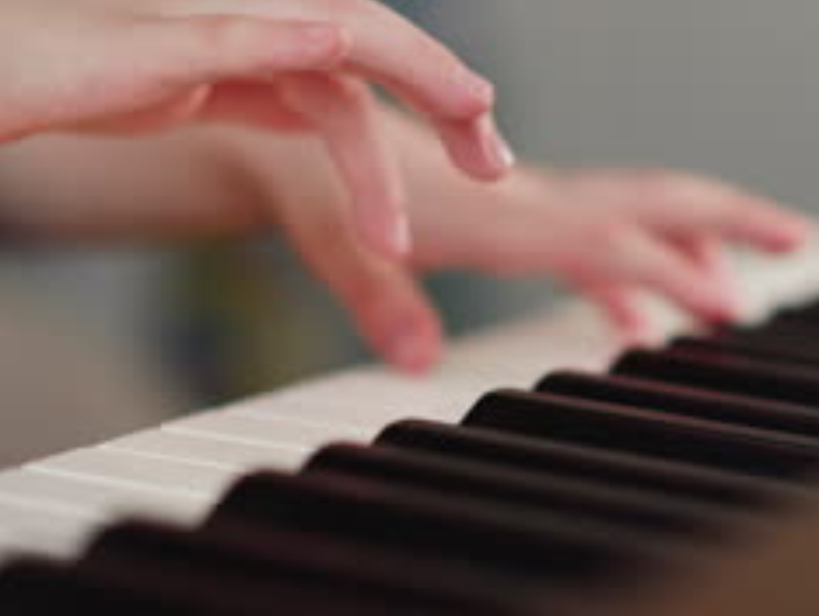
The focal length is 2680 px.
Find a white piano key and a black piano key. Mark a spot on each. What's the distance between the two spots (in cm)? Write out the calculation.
White piano key: at (89, 495), depth ≈ 52.4 cm
Black piano key: at (439, 526), depth ≈ 47.8 cm
Offset across the image ≈ 7.1 cm
Depth offset = 52.4 - 47.8 = 4.6 cm
Total distance = sqrt(offset across the image^2 + depth offset^2) = sqrt(7.1^2 + 4.6^2) = 8.5 cm
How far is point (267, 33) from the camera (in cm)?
56.8
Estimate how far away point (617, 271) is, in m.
0.753
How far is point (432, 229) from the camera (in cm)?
76.0
